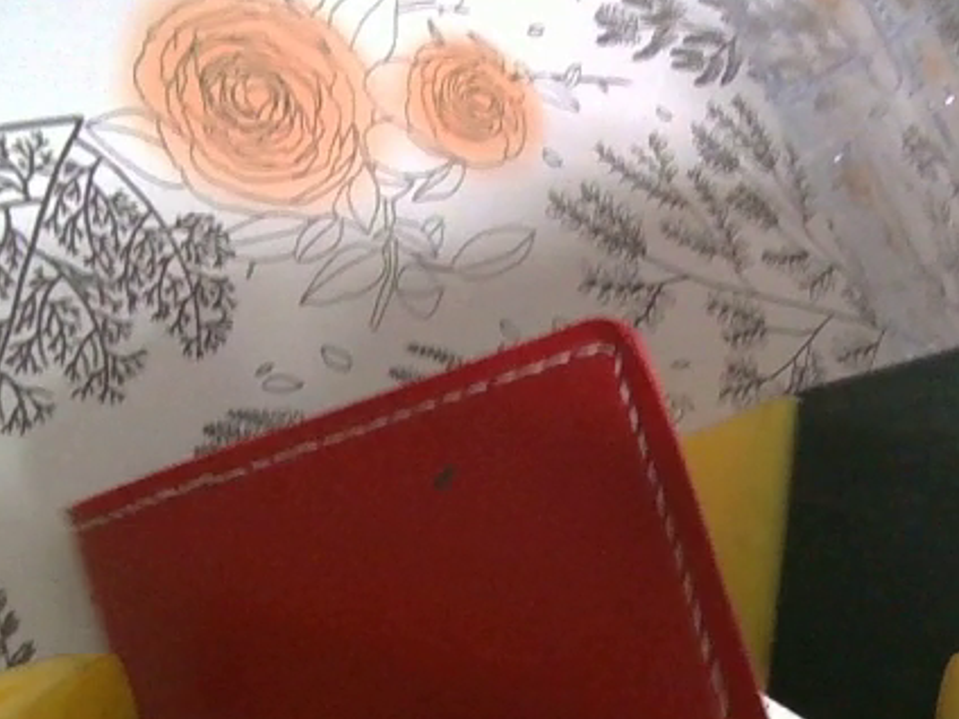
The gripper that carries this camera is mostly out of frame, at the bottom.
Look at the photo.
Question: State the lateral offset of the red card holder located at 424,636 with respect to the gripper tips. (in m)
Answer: 0.017 metres left

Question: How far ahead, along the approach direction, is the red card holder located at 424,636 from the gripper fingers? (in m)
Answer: around 0.009 metres

